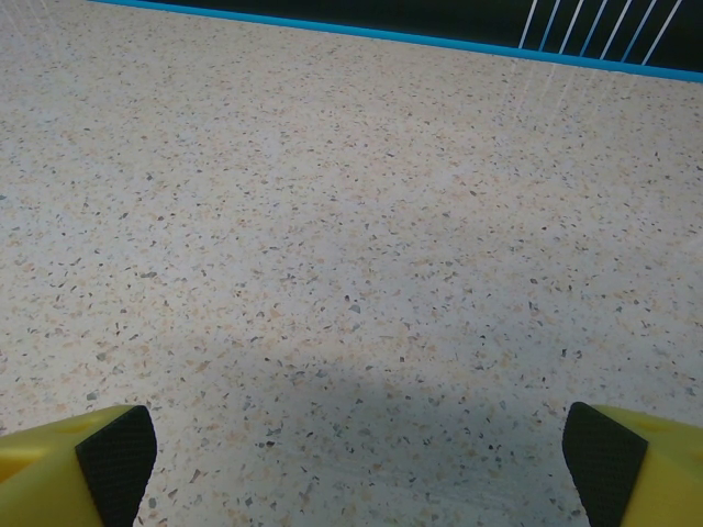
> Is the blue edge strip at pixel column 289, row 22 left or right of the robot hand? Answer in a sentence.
The blue edge strip at pixel column 289, row 22 is positioned to the gripper's left.
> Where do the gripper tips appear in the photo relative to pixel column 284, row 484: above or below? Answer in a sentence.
In the photo, the gripper tips are above pixel column 284, row 484.
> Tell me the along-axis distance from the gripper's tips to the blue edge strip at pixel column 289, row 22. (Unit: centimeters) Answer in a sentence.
Along the gripper's pointing direction, the blue edge strip at pixel column 289, row 22 lies ahead of the fingertips by 39.0 centimeters.
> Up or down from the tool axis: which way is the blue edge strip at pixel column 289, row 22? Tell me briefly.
It's up.
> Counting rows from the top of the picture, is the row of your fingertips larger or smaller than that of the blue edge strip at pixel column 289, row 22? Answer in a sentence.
The row number is larger for the fingertips.
